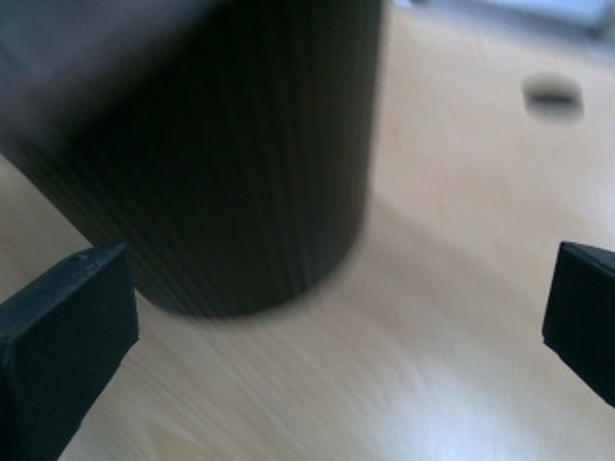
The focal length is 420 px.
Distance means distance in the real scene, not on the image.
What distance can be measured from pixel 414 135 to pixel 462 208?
93mm

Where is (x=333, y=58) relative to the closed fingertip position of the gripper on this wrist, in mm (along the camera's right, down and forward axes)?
(3, -74, 52)

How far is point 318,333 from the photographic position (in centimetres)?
26.7

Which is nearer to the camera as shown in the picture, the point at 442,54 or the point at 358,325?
the point at 358,325

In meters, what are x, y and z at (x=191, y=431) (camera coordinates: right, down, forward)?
(-0.067, 0.115, 0.237)

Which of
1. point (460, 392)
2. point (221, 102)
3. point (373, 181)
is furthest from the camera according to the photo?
point (373, 181)

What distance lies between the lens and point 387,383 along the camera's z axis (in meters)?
0.24

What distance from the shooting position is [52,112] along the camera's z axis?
0.14 m

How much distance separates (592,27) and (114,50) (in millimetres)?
1875

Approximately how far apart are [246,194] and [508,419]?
18.2 centimetres

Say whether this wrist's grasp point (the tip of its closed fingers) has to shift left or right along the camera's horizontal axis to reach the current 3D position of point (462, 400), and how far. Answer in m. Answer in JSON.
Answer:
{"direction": "right", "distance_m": 0.078}

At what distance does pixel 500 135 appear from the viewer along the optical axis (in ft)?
1.20

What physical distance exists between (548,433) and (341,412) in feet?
0.35

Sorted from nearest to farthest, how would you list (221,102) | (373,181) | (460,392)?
(221,102) → (460,392) → (373,181)

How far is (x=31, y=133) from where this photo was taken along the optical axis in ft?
0.49

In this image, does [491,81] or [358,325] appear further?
[491,81]

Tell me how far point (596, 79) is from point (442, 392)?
1.148ft

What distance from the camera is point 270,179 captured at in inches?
7.34

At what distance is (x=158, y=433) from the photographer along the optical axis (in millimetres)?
238

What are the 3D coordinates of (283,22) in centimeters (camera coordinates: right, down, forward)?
(-0.8, -7.0, 13.9)

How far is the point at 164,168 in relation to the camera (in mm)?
163

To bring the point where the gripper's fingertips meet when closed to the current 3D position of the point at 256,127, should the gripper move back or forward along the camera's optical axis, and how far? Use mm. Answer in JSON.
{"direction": "forward", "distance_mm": 51}

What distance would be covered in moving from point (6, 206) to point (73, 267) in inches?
15.40

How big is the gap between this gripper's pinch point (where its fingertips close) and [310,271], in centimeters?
15.0

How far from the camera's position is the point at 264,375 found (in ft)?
0.83

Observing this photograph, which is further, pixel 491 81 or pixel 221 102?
pixel 491 81

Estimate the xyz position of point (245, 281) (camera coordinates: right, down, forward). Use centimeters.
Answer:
(-3.6, 2.9, 24.0)
